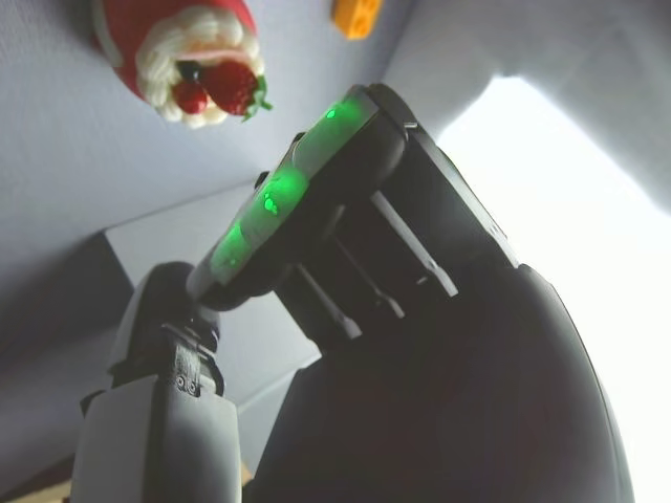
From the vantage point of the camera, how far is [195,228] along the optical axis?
0.29m

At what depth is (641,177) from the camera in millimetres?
189

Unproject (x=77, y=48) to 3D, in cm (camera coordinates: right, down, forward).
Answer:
(-13.5, -10.5, 16.1)

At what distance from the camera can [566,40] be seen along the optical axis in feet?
0.64

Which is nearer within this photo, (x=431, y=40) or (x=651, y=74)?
(x=651, y=74)

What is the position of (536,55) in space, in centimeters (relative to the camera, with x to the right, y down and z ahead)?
(10.8, -13.0, 20.9)

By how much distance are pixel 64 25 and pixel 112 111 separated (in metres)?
0.05

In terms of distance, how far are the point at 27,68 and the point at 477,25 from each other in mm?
258

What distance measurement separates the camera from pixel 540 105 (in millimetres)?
216

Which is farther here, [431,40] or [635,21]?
[431,40]

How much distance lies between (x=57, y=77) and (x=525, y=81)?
261mm

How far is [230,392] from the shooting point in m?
0.23

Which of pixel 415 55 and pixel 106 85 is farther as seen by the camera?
pixel 415 55

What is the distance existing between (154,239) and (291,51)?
0.17m

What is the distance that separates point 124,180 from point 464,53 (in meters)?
0.26

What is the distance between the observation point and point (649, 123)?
177mm

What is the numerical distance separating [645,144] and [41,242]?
1.246 ft

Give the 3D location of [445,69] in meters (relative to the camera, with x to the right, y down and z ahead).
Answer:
(0.066, -0.153, 0.266)

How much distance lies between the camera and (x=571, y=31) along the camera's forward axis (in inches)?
7.50

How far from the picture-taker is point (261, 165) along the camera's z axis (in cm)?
32.0

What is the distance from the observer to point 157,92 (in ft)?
0.50
